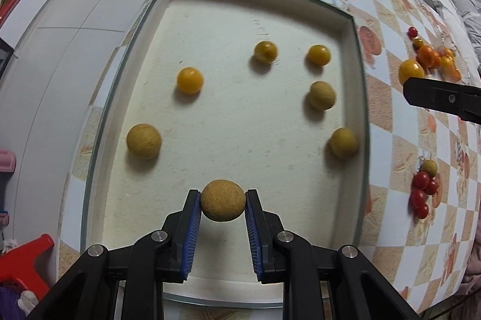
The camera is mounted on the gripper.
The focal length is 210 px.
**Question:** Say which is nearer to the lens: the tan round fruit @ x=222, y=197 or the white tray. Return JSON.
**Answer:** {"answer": "tan round fruit"}

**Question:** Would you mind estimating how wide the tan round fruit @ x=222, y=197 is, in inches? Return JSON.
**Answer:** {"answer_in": 0.9}

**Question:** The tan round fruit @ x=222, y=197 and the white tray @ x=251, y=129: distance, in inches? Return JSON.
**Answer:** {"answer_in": 3.1}

